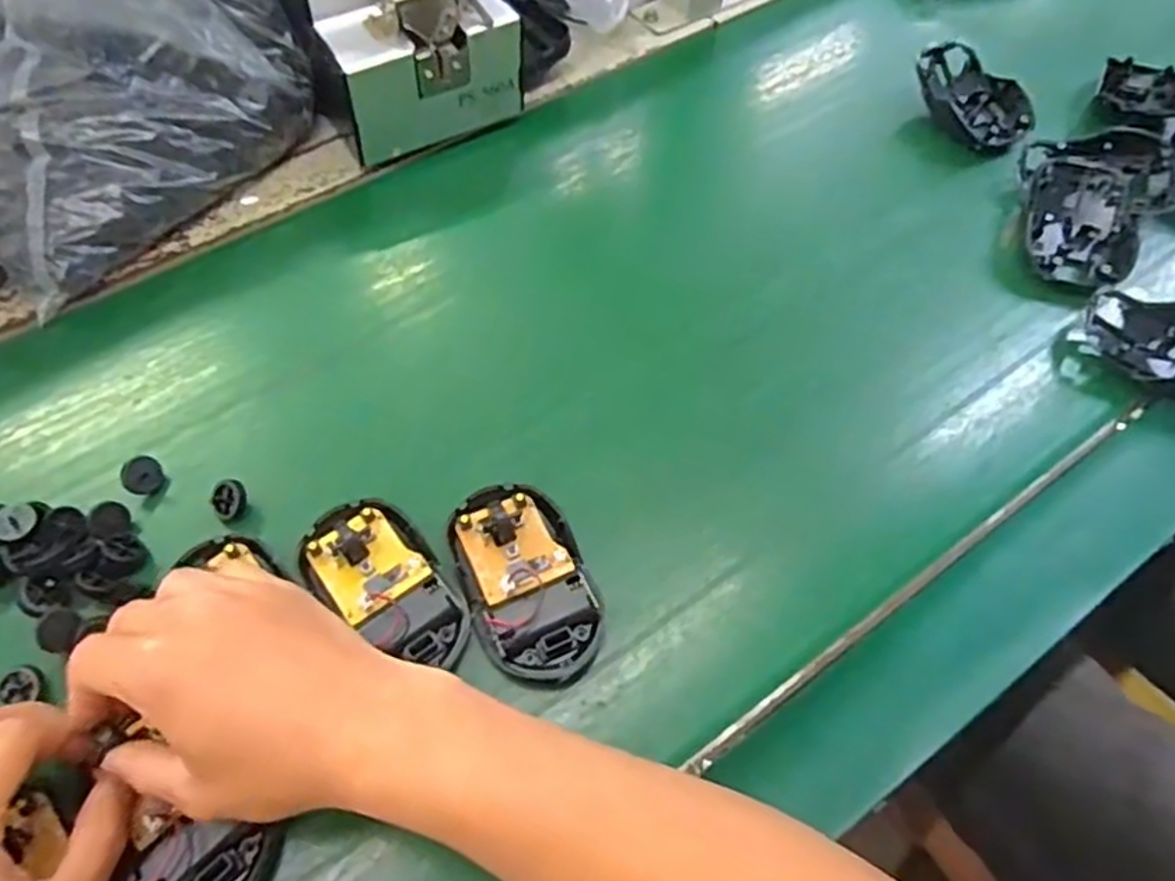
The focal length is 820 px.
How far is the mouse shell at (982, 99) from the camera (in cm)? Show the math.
Endpoints: (917, 60), (1025, 138)
Actual span ≈ 9.4 cm
Span in pixels = √((1025 - 917)² + (138 - 60)²) = 133 px
Distance from the camera = focal length × actual span / span in pixels = 820 × 9.4 / 133 = 58.0 cm
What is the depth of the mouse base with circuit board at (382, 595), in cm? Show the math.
Endpoints: (318, 519), (459, 659)
Actual span ≈ 9.4 cm
Span in pixels = √((459 - 318)² + (659 - 519)²) = 199 px
Distance from the camera = focal length × actual span / span in pixels = 820 × 9.4 / 199 = 38.7 cm
